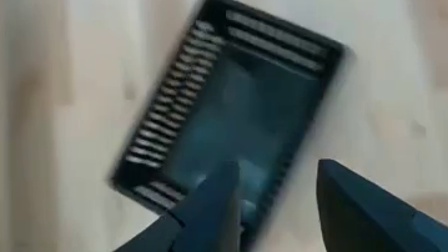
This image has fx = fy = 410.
Along the gripper's forward direction, how far do the fingertips have left to the basket near <229, 111>?
Options: 21.2 inches | 5.3 inches | 13.3 inches | 8.4 inches
8.4 inches
Is the basket near <229, 111> right of the gripper or left of it?
Options: left | right
left
